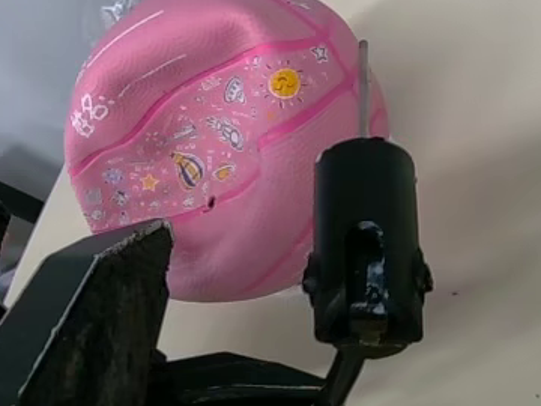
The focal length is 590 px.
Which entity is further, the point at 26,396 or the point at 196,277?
the point at 196,277

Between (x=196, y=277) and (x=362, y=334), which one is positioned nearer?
(x=362, y=334)

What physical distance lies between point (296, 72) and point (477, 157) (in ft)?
0.337

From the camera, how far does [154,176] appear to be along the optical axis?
31.3cm

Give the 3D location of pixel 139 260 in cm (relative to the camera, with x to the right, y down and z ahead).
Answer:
(-1.9, 0.8, 8.8)

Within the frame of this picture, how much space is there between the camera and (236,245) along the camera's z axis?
253 mm

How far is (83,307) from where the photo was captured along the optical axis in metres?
0.069

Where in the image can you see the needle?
(362, 75)

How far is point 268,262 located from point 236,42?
3.64 inches

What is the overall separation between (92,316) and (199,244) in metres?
0.201

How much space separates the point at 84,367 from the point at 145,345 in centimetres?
2.1

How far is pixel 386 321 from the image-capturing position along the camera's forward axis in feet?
0.314

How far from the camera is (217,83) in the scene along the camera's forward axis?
0.263m

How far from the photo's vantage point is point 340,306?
3.89 inches

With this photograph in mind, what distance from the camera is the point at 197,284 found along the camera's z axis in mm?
273

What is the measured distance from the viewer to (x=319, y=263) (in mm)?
104

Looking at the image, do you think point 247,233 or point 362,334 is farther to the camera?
point 247,233

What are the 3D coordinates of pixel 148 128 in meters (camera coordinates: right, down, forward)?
(-0.059, -0.036, 0.289)
